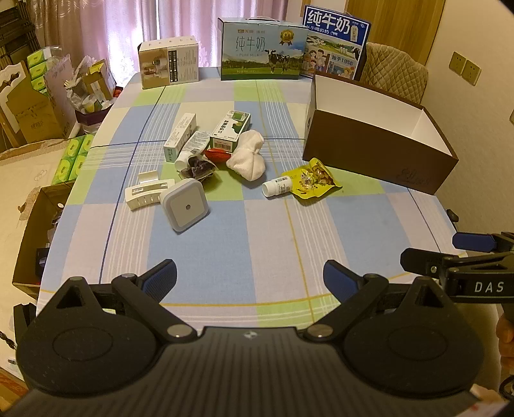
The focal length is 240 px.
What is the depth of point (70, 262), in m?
0.29
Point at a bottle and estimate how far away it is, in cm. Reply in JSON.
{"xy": [279, 186], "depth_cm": 39.6}
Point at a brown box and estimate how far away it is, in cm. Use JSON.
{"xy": [363, 129], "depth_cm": 39.0}
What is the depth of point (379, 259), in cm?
34.5
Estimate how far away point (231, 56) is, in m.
0.64
